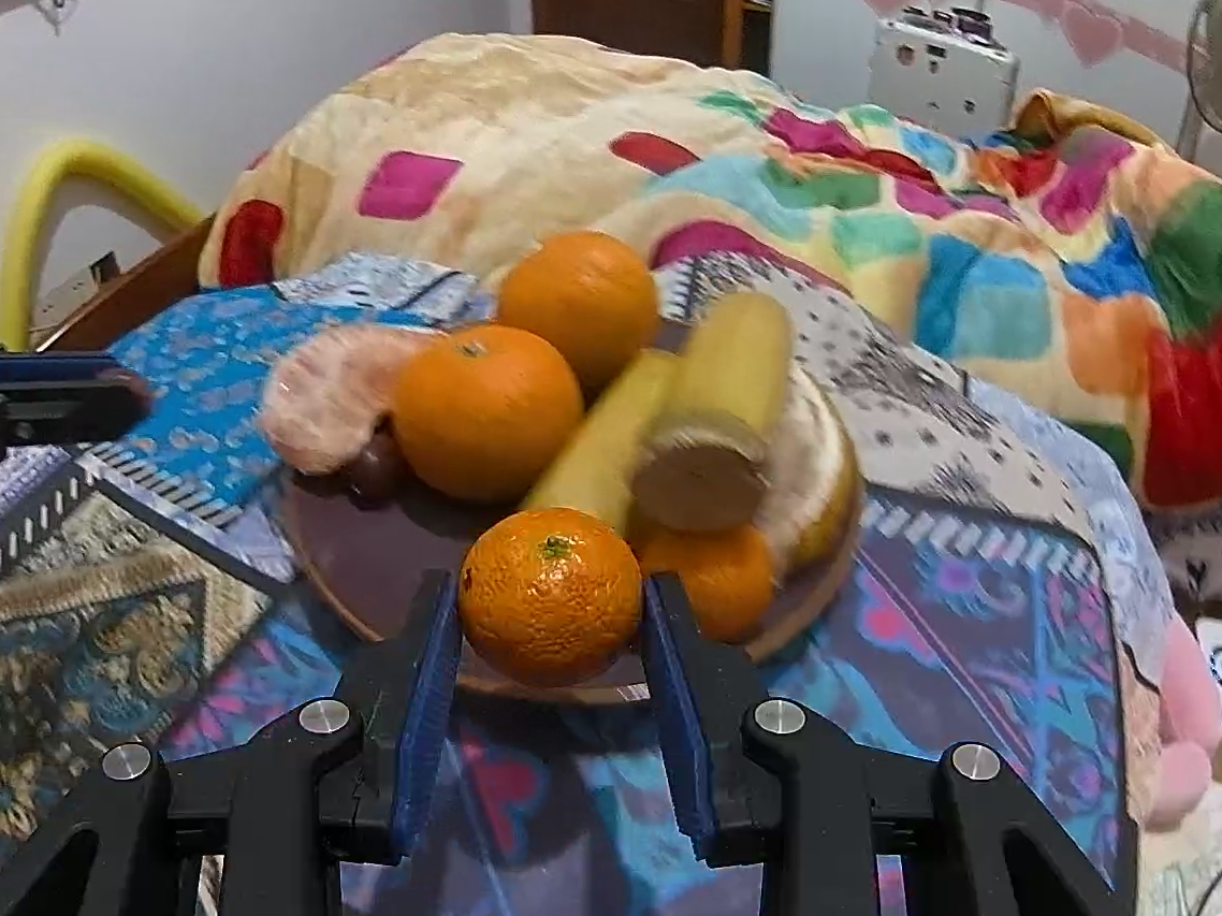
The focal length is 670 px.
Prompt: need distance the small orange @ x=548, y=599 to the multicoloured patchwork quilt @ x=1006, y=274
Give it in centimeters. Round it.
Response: around 52 cm

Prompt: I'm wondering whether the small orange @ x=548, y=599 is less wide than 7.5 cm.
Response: yes

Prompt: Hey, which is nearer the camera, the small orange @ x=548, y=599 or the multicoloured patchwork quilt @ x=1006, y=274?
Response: the small orange

